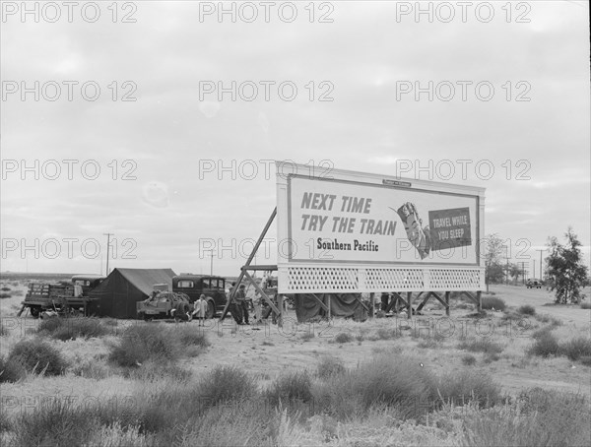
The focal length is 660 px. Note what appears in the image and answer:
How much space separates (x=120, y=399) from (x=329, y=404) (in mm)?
2910

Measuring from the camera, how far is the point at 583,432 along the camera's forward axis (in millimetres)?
6586

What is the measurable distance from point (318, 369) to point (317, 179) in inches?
498

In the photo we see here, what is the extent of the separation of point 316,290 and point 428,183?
7.95 metres

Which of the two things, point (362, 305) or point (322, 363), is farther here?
point (362, 305)

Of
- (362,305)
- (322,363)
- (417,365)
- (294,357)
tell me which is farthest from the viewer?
(362,305)

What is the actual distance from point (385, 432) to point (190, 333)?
10683mm

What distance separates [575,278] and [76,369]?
41614 millimetres

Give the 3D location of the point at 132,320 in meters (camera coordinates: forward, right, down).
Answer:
(27.66, -6.78, 4.04)

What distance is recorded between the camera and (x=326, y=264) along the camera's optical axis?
81.9 feet

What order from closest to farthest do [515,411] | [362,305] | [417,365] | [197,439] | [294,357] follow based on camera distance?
[197,439] < [515,411] < [417,365] < [294,357] < [362,305]

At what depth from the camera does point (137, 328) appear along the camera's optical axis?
1620 centimetres

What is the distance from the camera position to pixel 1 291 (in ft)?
185

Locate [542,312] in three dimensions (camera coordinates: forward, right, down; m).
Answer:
(37.69, 13.99, 5.06)

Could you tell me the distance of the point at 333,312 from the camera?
2691cm

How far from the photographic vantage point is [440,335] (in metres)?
20.9

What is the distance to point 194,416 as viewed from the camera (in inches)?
313

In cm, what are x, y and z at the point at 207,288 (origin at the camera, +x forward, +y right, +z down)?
(3002, -398, 296)

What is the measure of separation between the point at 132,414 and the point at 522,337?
16.8 meters

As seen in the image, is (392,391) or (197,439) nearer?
(197,439)

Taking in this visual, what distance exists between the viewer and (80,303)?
29.0m

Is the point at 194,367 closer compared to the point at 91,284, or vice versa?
the point at 194,367

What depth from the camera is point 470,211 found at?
102ft
